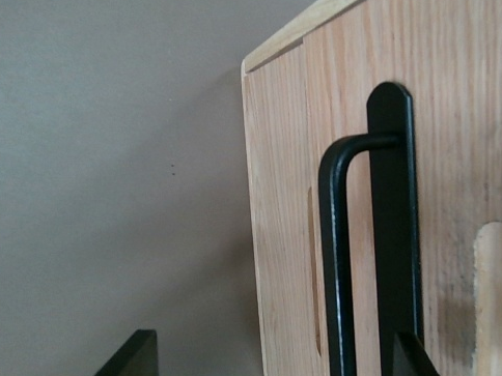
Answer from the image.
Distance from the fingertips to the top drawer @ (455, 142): 9.7 cm.
